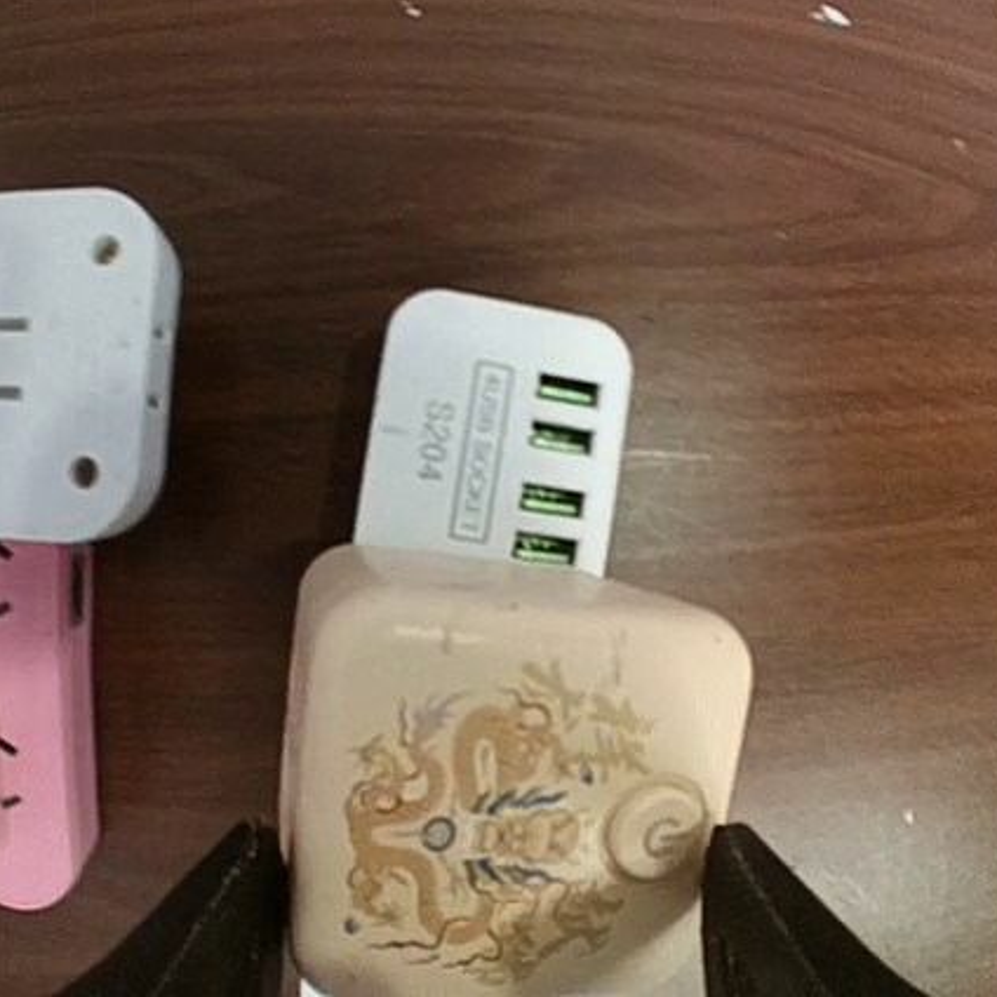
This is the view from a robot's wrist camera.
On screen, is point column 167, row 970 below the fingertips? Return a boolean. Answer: True.
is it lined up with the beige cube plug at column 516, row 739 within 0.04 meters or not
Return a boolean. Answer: True
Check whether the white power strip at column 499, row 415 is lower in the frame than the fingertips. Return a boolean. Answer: False.
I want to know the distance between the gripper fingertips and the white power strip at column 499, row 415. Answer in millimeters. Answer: 83 millimeters.
